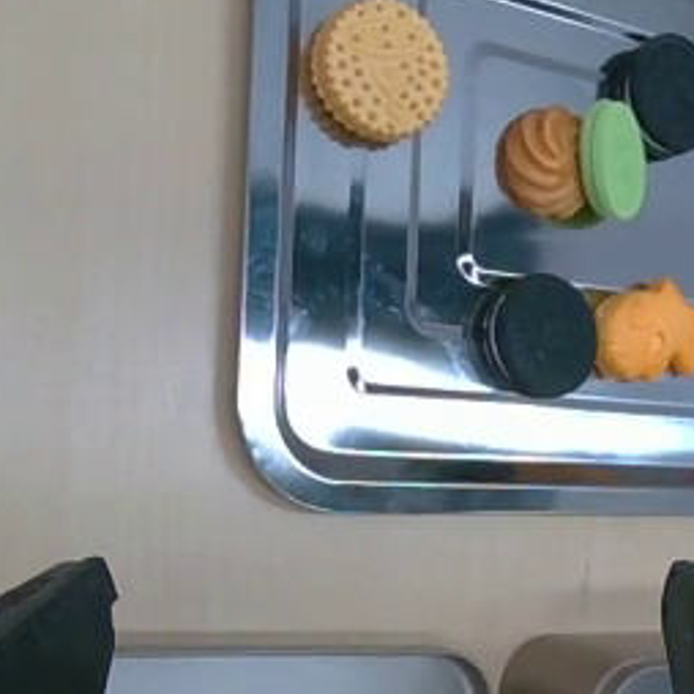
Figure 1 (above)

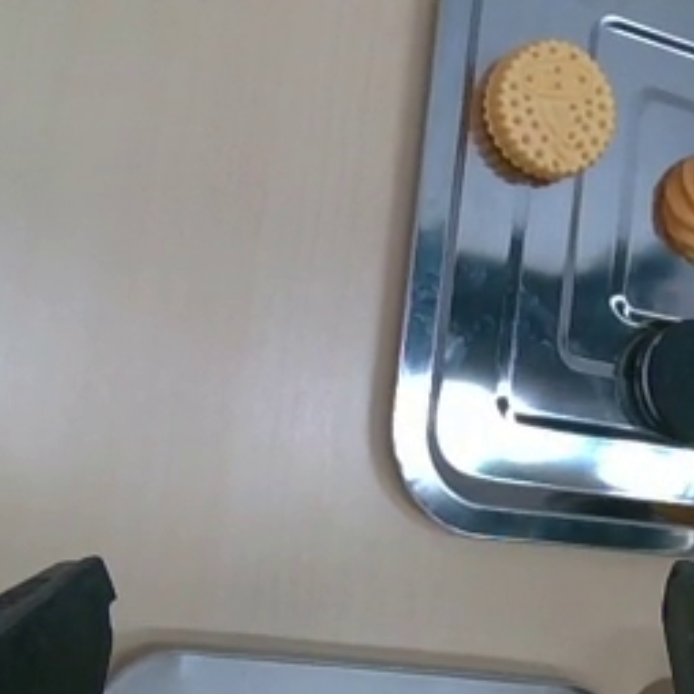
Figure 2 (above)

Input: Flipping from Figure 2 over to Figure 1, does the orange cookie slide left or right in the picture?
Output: left
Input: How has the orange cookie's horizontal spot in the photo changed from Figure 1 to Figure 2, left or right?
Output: right
